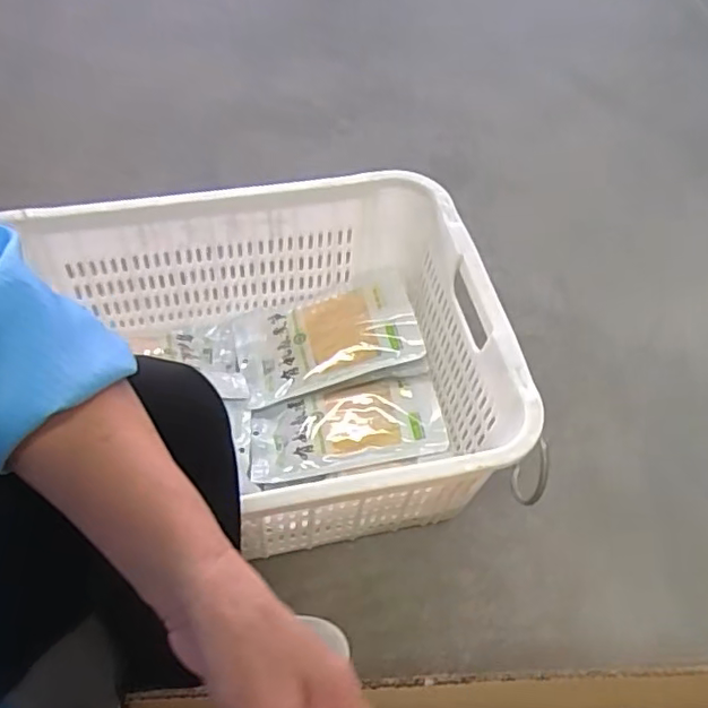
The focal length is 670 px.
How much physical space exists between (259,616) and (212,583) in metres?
0.027

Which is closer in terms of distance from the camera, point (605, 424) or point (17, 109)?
point (605, 424)

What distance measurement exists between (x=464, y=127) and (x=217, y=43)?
21.18 inches

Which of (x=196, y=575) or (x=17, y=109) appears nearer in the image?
(x=196, y=575)

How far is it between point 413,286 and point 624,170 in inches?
27.84

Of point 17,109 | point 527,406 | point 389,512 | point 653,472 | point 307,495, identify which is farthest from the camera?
point 17,109

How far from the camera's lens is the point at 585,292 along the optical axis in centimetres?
109.2

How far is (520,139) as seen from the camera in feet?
4.324

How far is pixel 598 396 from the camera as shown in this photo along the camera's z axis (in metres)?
0.994

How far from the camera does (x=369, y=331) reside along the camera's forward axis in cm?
90.2

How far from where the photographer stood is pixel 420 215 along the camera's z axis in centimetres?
85.7

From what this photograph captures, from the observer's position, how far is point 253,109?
4.299 feet

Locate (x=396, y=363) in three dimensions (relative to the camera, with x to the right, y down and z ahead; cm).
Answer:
(5.7, 1.4, 88.4)

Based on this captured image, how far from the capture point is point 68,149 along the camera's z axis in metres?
1.474

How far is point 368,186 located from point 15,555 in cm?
56.4

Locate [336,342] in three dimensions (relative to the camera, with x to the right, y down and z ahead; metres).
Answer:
(-0.023, -0.014, 0.900)

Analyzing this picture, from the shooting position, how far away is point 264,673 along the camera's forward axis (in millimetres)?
282

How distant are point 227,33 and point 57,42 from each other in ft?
1.445

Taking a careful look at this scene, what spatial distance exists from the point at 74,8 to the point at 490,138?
1.020 metres

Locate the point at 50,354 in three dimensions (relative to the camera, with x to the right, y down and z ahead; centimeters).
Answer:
(-15.2, 0.1, 33.6)

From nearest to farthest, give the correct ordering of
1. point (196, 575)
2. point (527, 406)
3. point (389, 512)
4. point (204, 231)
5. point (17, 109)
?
point (196, 575) < point (527, 406) < point (389, 512) < point (204, 231) < point (17, 109)

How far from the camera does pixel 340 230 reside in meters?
0.886

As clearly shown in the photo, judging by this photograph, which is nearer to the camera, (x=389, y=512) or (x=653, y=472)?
(x=389, y=512)
